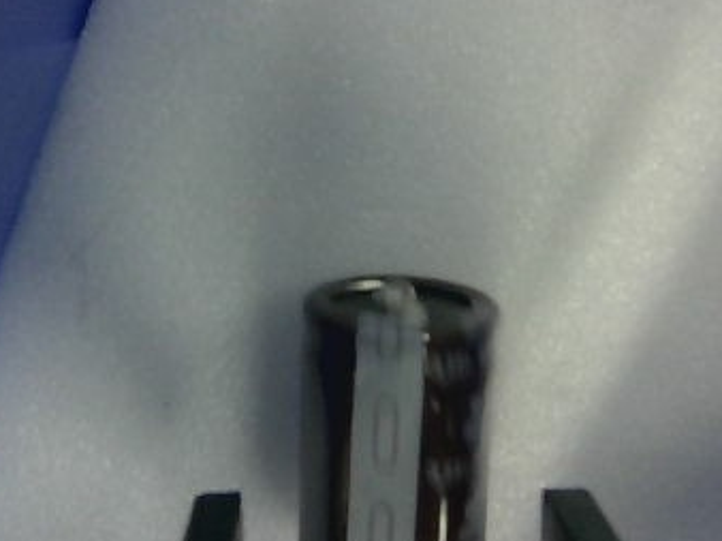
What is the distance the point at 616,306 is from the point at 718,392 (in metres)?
0.026

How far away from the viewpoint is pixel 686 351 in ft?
0.634

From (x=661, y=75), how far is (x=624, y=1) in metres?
0.015

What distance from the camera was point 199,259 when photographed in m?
0.187

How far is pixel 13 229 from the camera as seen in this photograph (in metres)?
0.186

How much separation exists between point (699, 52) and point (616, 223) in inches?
1.36

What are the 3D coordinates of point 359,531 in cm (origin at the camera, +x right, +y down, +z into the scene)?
(0.0, 4.2, 16.5)

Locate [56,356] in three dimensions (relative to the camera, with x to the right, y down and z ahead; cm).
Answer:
(-5.9, 1.7, 19.3)

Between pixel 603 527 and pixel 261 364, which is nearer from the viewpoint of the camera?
pixel 603 527

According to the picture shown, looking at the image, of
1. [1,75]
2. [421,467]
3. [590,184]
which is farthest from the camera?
[590,184]

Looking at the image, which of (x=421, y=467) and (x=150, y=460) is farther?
(x=150, y=460)

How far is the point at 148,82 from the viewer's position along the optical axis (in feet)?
0.584

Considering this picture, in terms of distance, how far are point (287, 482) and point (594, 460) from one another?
60 millimetres

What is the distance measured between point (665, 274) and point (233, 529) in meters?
0.096

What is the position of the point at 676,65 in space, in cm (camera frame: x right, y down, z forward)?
(5.7, -3.7, 17.9)

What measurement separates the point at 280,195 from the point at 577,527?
0.261ft

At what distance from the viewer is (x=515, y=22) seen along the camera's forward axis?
0.578 feet

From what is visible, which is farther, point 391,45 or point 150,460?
point 150,460

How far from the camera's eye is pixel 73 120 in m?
0.180

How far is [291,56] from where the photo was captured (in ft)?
0.580

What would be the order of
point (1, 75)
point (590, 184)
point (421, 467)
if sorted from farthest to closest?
point (590, 184)
point (421, 467)
point (1, 75)

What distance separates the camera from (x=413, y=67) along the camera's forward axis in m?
0.178

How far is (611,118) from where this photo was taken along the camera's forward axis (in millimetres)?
181
